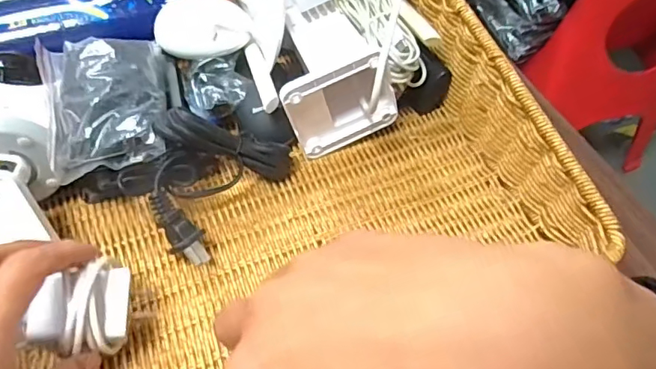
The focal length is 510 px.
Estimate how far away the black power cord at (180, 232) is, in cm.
34.0
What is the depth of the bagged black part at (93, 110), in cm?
36.6
